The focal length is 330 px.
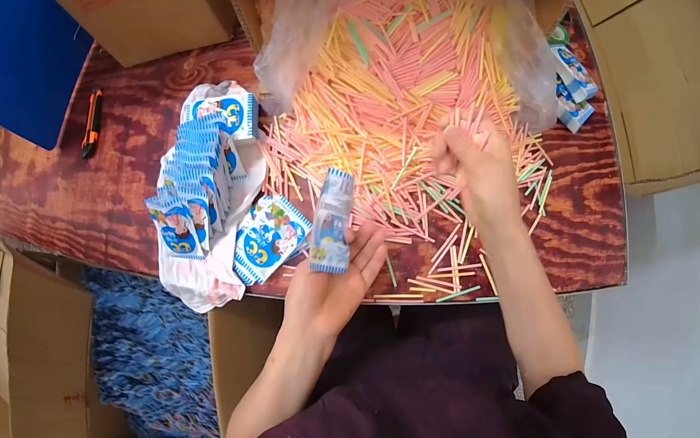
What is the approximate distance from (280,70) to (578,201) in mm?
472

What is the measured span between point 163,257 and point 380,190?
1.109 ft

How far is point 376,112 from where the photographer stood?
411mm

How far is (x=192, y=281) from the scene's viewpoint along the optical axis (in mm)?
427

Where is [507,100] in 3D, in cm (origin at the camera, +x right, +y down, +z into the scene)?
(22.9, -16.9, 41.6)

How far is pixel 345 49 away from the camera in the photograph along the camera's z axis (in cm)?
38.8

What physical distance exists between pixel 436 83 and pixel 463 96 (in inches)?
1.59

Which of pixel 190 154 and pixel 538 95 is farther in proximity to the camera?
pixel 190 154

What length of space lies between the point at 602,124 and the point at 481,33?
0.28 meters

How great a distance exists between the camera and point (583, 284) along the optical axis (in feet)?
1.31

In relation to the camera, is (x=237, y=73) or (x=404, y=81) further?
(x=237, y=73)

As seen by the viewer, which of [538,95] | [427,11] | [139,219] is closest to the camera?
[538,95]

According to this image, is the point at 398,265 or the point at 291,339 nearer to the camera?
the point at 291,339

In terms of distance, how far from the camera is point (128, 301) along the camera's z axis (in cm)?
57.3

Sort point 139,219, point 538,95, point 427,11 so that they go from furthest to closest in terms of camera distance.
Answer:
point 139,219 > point 427,11 > point 538,95

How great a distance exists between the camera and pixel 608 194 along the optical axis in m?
0.41

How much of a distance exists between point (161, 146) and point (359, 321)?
44.4 centimetres

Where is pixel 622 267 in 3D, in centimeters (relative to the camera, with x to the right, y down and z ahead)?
(44.4, 9.3, 39.6)

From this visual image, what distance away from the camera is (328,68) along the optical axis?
39.6cm

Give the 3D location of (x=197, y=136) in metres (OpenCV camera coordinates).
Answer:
(-0.197, -0.101, 0.378)

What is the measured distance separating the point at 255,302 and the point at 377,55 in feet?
1.31

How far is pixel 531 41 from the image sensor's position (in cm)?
28.7

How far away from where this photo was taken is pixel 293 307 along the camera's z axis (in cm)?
32.5
